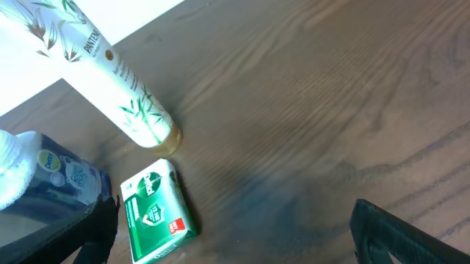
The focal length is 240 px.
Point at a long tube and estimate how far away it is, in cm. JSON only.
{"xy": [110, 70], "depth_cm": 20.6}
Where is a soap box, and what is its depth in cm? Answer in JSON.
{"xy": [156, 213], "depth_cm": 21.4}
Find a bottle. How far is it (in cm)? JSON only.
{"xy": [51, 176], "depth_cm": 20.9}
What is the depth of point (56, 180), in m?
0.212
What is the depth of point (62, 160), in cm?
22.7
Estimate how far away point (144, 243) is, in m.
0.202
